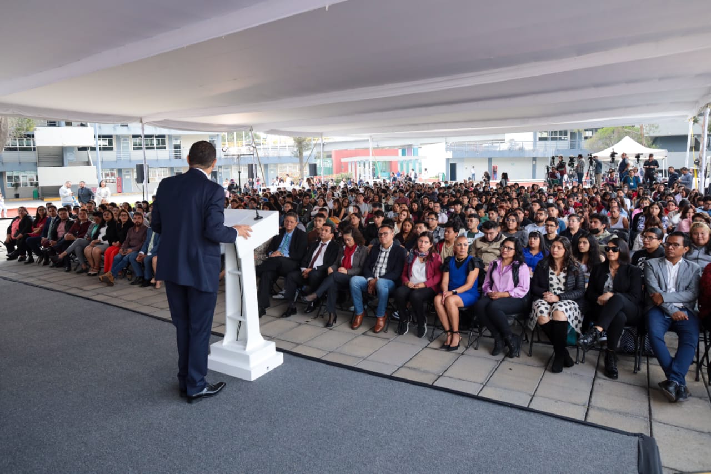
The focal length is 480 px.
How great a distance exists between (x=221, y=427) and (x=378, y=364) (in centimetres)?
137

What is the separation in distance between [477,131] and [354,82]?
13.2 meters

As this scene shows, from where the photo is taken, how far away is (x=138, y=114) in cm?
1226

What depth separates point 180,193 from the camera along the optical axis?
9.47ft

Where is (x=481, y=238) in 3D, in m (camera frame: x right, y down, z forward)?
(1.38, 0.01, 5.18)

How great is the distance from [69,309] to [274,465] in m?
4.00

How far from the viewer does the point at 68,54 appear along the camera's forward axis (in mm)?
6605

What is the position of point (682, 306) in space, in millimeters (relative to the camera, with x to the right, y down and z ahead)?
(2394, 508, 3477)

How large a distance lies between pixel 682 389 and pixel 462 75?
6.76 meters

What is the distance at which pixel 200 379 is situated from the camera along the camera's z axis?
3068 millimetres

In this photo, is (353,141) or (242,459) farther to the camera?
(353,141)

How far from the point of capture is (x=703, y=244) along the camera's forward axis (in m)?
4.07

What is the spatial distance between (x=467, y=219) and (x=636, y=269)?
233 centimetres

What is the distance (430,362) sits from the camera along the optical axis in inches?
150

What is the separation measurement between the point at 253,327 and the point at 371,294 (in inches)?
63.5

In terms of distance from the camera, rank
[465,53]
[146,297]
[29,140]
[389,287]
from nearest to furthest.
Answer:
[389,287] < [146,297] < [465,53] < [29,140]

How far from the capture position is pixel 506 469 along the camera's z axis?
2375mm

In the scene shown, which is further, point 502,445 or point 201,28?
point 201,28

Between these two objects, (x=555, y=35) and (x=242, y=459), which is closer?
(x=242, y=459)

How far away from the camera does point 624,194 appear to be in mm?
10562

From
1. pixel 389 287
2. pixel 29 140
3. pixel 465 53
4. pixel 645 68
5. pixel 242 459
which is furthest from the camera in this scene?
pixel 29 140

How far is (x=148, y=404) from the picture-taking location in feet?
10.0

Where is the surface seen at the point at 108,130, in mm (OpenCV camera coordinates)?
(-15787, -6819, 30406)
